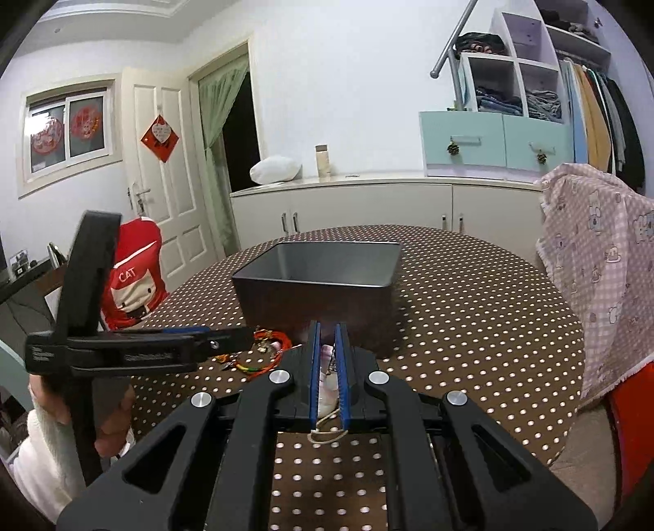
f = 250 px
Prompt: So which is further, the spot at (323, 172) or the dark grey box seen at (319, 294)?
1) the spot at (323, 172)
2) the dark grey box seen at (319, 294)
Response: 1

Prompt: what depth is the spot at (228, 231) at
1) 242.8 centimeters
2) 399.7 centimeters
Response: 1

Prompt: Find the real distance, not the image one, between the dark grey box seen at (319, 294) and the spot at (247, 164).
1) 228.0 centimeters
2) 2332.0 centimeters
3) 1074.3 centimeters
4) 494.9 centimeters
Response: 1

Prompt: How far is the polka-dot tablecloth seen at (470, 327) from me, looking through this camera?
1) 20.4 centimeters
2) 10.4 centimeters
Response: 1

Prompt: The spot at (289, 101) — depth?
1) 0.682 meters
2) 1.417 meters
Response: 2

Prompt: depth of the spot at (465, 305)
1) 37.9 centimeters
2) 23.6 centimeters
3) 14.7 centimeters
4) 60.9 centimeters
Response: 2

